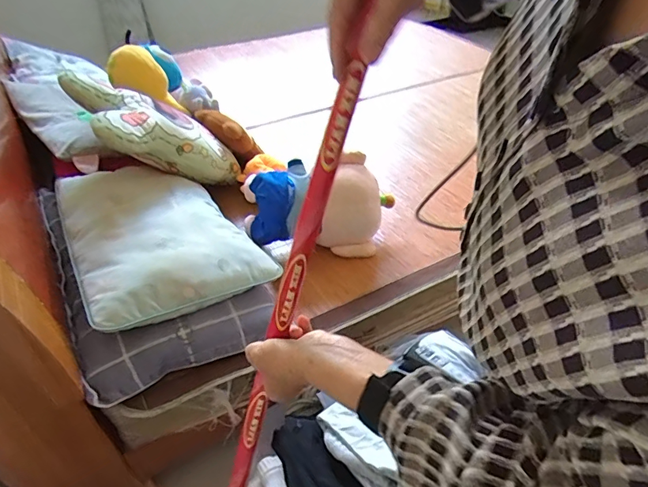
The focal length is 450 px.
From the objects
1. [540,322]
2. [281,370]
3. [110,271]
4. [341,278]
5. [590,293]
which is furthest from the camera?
[341,278]

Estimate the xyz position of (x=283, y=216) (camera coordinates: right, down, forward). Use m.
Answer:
(-0.086, -0.058, 0.963)

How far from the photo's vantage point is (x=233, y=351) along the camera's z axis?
80.8 cm

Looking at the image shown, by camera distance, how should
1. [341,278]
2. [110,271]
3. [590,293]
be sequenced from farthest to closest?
1. [341,278]
2. [110,271]
3. [590,293]

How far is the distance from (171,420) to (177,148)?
589mm

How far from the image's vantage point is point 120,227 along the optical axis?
892 mm

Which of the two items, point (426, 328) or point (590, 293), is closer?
point (590, 293)

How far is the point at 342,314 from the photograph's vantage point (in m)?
0.905

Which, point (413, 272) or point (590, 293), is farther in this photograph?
point (413, 272)

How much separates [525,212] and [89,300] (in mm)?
746

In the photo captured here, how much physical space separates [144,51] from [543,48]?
128.3 centimetres

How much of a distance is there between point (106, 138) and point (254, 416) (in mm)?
681

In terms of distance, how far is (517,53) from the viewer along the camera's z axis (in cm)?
25.1

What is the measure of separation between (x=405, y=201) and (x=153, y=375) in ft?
2.657

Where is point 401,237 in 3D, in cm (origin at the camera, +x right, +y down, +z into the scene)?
(19.8, -1.5, 114.1)

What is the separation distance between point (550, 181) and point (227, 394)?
815mm

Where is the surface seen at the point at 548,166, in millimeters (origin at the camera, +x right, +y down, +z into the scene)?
(100, -34, 199)

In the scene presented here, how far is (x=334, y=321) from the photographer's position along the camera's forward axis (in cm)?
88.9

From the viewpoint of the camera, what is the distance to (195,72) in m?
2.029

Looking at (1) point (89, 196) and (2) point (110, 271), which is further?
(1) point (89, 196)

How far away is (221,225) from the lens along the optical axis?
94.1 centimetres

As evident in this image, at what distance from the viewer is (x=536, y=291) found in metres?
0.196

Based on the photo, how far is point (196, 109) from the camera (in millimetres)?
1261
